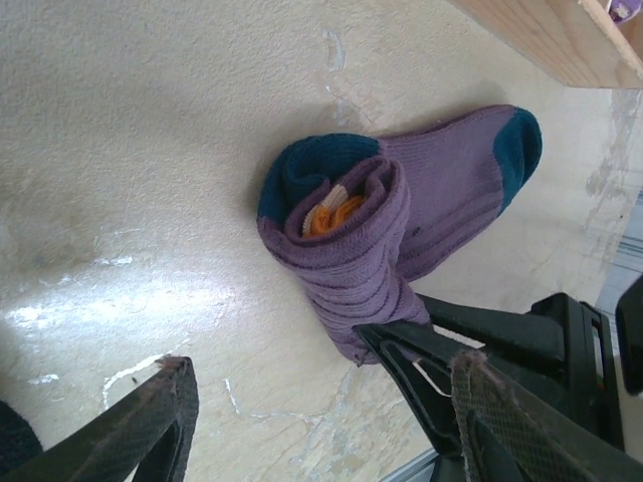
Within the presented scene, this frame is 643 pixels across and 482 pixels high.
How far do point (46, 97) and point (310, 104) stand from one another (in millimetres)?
83

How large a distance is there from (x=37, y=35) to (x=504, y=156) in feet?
0.734

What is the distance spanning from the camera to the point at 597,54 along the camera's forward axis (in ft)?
0.658

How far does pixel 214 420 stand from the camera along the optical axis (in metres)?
0.164

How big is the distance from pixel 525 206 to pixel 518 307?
0.358ft

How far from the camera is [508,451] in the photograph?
0.071 metres

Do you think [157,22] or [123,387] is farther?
[123,387]

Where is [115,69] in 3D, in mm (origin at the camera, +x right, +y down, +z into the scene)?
(-54, -45, 103)

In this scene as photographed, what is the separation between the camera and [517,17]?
17.5 cm

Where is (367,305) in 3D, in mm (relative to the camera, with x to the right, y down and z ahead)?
(18, 25, 145)

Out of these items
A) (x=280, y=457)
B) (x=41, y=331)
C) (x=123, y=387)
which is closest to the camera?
(x=41, y=331)

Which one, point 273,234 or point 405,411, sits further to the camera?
point 405,411

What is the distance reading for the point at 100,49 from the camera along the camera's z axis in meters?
0.100

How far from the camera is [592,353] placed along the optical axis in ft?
0.524

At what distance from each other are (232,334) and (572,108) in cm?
30.1

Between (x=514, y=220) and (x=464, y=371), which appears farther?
(x=514, y=220)

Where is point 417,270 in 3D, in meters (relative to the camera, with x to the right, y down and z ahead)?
(0.053, 0.017, 0.208)

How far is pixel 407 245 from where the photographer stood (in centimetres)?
20.0

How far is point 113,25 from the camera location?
100 mm

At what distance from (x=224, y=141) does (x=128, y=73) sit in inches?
1.33

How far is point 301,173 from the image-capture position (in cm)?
14.4

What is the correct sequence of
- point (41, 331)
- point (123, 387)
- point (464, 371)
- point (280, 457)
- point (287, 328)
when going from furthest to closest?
point (280, 457)
point (287, 328)
point (123, 387)
point (41, 331)
point (464, 371)

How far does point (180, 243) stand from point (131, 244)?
0.016m
